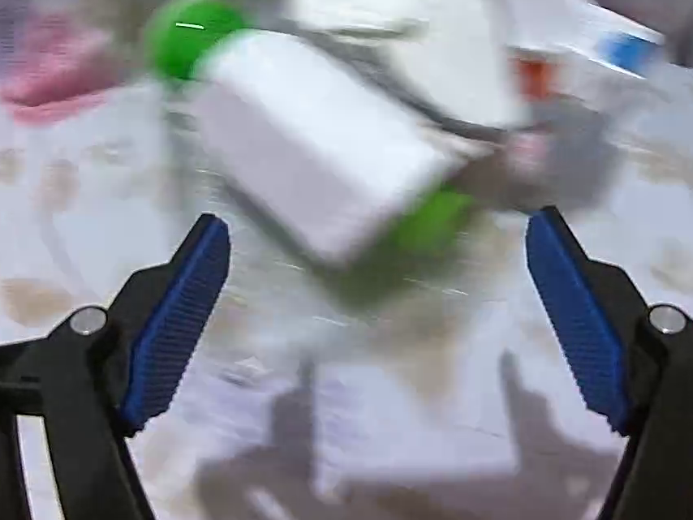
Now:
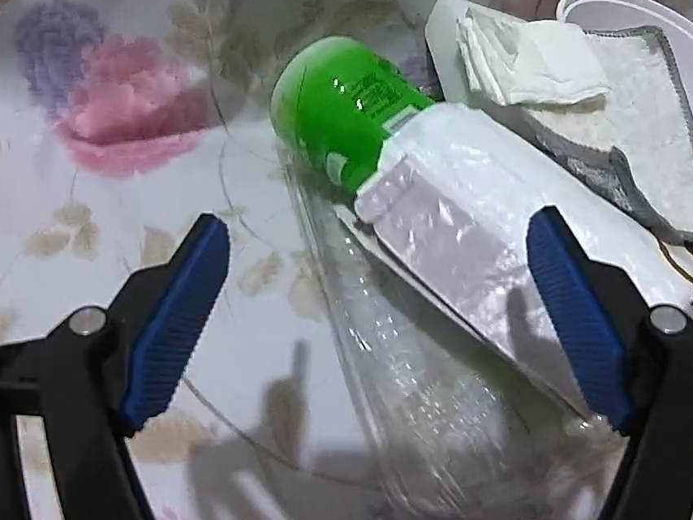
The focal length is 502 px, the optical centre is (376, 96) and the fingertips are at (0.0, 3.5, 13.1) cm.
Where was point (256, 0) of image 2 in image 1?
out of view
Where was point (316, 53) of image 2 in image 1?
[175, 6]
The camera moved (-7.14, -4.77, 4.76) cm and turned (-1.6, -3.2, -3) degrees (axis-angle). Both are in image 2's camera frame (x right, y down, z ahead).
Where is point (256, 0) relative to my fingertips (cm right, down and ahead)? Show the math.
Match in image 1: out of view, so can't triangulate
Depth ≈ 27.6 cm
Right of the camera ≈ -6.8 cm
Down from the camera ≈ -5.5 cm
Offset = (right, down, depth) - fingertips = (-6.8, -5.5, 27.6) - (0.0, 3.5, 13.1) = (-6.8, -9.0, 14.5) cm
Between the fingers? no
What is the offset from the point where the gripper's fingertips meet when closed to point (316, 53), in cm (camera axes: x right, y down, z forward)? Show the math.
Match in image 1: (175, 6)
Lens distortion: too large to triangulate
Depth ≈ 24.8 cm
Right of the camera = (x - centre x) * depth / focal length = (316 - 376) * 24.8 / 502 = -3.0 cm
Down from the camera = (y - centre y) * depth / focal length = (53 - 96) * 24.8 / 502 = -2.1 cm
Offset = (right, down, depth) - fingertips = (-3.0, -2.1, 24.8) - (0.0, 3.5, 13.1) = (-3.0, -5.6, 11.7) cm
Between the fingers? no
